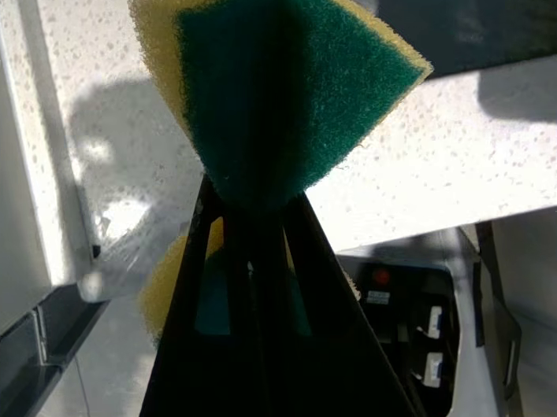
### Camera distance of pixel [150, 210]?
Depth: 33.4 centimeters.

